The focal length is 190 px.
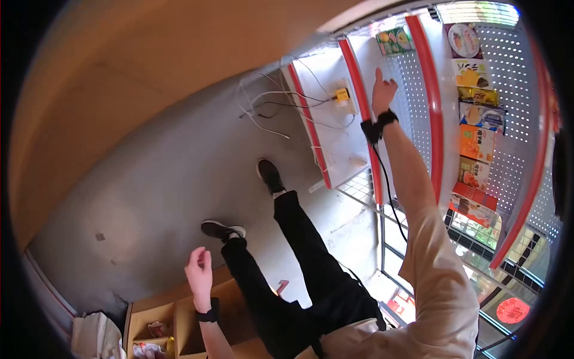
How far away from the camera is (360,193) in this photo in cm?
89.9

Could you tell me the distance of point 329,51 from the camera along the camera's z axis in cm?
76.5

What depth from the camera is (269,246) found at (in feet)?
3.838

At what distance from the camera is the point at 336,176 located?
0.987 meters

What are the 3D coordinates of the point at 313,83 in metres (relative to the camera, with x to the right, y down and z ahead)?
(0.121, -0.413, 0.763)

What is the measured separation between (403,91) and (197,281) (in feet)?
3.255

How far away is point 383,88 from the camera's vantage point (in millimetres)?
408

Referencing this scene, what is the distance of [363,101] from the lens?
549 millimetres

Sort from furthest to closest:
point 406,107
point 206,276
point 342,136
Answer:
point 342,136 → point 406,107 → point 206,276

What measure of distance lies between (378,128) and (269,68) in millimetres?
684

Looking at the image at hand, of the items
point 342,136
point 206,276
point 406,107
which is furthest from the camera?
point 342,136

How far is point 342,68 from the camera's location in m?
0.777

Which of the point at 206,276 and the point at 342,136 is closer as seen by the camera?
the point at 206,276

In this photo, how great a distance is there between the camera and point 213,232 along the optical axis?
92.5 centimetres

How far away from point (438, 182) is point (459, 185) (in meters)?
0.256

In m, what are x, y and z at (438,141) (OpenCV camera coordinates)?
(0.395, -0.086, 0.352)

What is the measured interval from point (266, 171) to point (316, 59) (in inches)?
24.61

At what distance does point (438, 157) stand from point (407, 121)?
38.3 cm

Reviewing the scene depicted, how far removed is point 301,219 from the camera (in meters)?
0.709

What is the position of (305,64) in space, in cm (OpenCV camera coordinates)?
(8.5, -50.3, 73.8)

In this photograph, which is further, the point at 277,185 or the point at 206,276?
the point at 277,185

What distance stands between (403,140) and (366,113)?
0.949 ft
